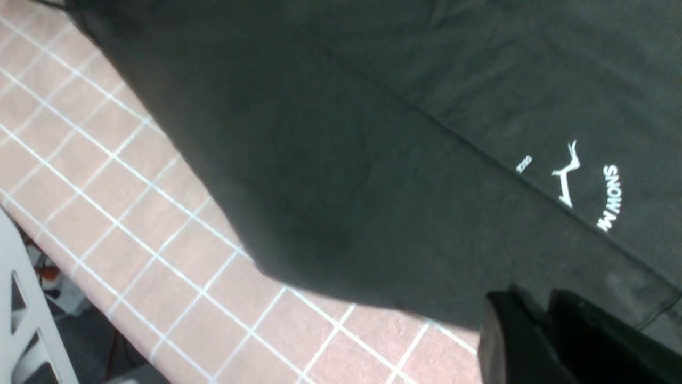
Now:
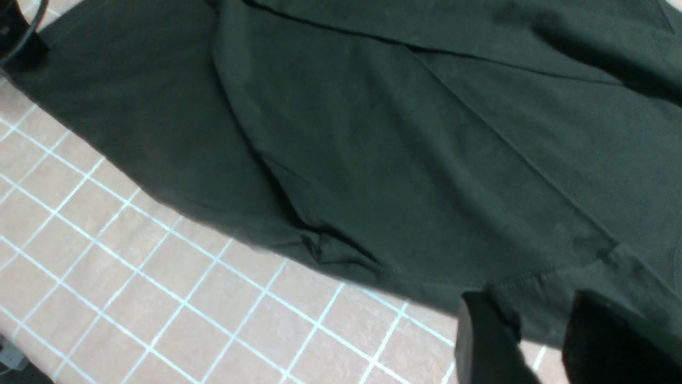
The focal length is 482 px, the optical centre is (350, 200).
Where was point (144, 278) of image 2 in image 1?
[199, 223]
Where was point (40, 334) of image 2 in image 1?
[97, 273]
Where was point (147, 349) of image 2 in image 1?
[200, 292]
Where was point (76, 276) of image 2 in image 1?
[132, 218]
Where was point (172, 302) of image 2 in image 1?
[226, 248]
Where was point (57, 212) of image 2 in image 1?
[116, 156]
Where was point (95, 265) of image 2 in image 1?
[151, 208]
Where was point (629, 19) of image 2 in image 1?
out of view
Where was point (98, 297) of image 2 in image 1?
[153, 240]
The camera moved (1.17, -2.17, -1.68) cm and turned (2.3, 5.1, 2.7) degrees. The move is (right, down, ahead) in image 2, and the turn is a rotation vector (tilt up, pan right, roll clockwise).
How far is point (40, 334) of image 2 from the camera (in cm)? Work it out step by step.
Match in image 1: (97, 273)
Lens distortion: small
With the camera's turn undone = (97, 273) rotated by (-2.3, -5.1, -2.7) degrees = (42, 311)
Disparity in y = 311 - 334 = -23 px
Pixels from centre = 311 - 200 = 111 px
Depth = (focal length * move down - pixels from centre * move ahead) / disparity = (482 * (-2.17) - 111 * (-1.68)) / (-23) = (-1045.94 - (-186.48)) / (-23) = -859.46 / (-23) = 37.4 cm
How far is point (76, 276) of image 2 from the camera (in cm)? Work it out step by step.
Match in image 1: (132, 218)
Lens distortion: small
With the camera's turn undone = (132, 218) rotated by (-2.3, -5.1, -2.7) degrees = (79, 251)
Disparity in y = 251 - 276 = -25 px
Pixels from centre = 251 - 200 = 51 px
Depth = (focal length * move down - pixels from centre * move ahead) / disparity = (482 * (-2.17) - 51 * (-1.68)) / (-25) = (-1045.94 - (-85.68)) / (-25) = -960.26 / (-25) = 38.4 cm
